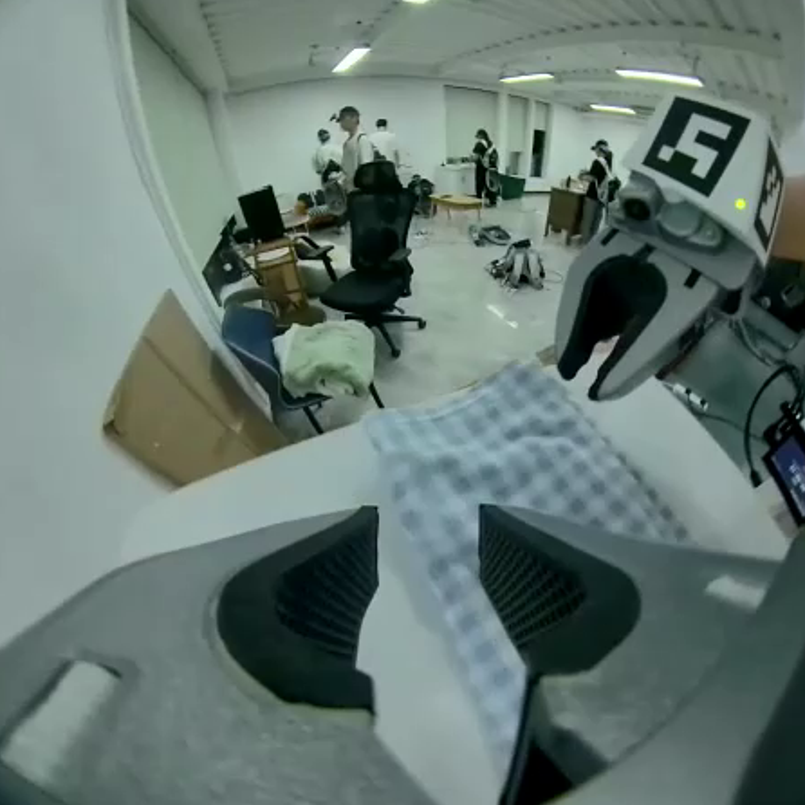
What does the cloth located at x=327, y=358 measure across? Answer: I'd put it at 393 mm.
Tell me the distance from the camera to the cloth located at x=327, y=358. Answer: 1035 mm from the camera.
